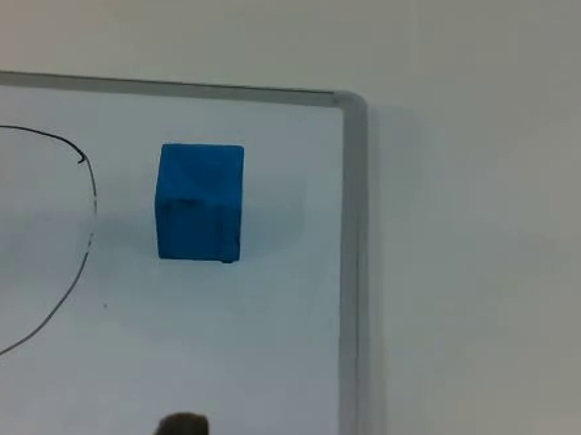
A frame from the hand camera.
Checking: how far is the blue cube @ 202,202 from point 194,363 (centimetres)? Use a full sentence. The direct distance between the blue cube @ 202,202 and point 194,363 works out to 9.0 cm.
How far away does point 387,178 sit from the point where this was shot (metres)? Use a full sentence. Point 387,178 sits 0.538 m from the camera.
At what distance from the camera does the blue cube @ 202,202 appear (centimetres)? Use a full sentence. In camera coordinates, the blue cube @ 202,202 has a depth of 44.6 cm.
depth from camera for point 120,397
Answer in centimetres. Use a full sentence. The camera is separated from point 120,397 by 41.4 cm.
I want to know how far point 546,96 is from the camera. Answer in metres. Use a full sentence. The distance from the camera to point 546,96 is 0.603 m.
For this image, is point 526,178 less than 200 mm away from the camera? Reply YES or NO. NO
